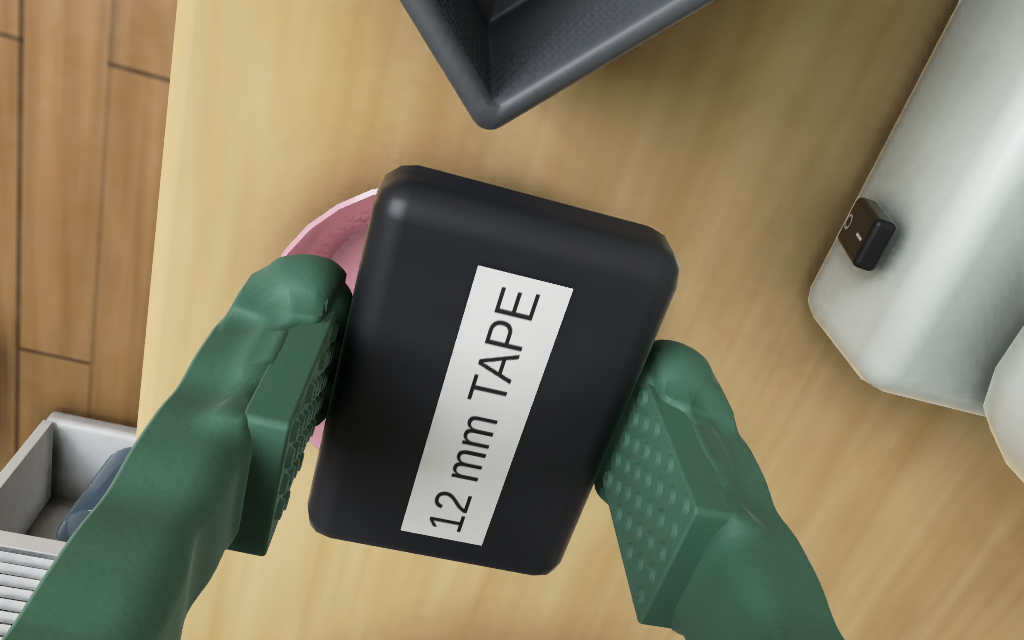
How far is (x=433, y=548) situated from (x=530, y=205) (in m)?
0.06

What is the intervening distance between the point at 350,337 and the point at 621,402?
0.140 ft

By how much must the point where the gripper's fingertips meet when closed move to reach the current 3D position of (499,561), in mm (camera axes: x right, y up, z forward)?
(3, -32, 3)

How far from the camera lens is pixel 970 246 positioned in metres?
0.22

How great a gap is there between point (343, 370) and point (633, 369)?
4.4 cm

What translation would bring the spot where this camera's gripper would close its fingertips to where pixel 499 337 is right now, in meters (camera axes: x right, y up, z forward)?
(0.004, 0.008, -0.018)

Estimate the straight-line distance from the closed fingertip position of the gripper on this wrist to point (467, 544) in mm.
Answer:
28

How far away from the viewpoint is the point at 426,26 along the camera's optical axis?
0.15 meters

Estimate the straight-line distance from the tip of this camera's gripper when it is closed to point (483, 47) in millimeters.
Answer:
97

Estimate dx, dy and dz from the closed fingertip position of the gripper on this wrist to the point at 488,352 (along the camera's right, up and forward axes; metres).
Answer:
(0.002, 0.005, -0.017)

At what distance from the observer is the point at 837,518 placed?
342mm

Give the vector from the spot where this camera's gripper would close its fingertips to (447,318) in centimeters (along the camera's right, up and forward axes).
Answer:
(-0.4, 1.0, -1.9)

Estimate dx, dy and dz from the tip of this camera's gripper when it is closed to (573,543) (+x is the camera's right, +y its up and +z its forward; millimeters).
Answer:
(32, -85, 209)

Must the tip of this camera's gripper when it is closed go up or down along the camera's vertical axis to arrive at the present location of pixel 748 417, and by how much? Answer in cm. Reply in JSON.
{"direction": "down", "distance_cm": 2.8}

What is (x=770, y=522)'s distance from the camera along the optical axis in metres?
0.11

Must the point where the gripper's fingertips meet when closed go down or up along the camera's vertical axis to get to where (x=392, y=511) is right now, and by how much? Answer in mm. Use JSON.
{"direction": "down", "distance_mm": 21}

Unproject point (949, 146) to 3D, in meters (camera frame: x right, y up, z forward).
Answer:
(0.123, 0.049, 0.226)

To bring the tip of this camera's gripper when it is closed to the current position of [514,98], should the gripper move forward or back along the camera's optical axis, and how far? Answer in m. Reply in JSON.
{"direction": "forward", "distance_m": 0.019}

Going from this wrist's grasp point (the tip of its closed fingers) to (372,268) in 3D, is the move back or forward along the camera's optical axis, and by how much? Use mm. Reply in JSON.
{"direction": "back", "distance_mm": 22}

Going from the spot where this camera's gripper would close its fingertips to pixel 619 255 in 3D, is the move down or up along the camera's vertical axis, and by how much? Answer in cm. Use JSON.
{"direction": "up", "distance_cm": 1.9}
